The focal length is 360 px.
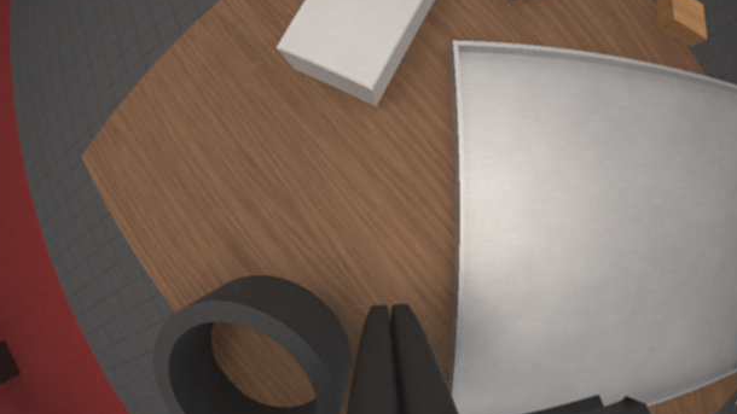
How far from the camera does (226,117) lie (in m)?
0.182

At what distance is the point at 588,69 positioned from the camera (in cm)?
16.3

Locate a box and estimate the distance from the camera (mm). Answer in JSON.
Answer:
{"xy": [355, 35], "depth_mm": 142}

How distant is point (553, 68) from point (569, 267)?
0.354 ft

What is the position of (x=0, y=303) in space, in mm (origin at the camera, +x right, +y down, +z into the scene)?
(-1712, 456, 979)

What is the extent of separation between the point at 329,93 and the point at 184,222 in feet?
0.361

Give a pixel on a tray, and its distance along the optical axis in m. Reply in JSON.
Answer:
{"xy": [596, 228], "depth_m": 0.167}

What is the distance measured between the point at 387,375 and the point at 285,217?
0.113 meters

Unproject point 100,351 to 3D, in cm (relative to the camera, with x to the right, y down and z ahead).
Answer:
(-20.1, 11.0, 20.0)

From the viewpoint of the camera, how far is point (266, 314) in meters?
0.136

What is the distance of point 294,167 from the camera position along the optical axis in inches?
7.11

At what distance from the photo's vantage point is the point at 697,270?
162 millimetres

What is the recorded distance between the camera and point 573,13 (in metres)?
0.164

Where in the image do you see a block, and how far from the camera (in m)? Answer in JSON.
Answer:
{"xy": [680, 16], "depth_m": 0.140}

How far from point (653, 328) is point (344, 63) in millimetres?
237

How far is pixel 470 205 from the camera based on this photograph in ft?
0.565

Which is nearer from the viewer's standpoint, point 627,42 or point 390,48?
point 390,48

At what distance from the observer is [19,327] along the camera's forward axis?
972mm

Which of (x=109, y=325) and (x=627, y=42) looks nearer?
(x=627, y=42)
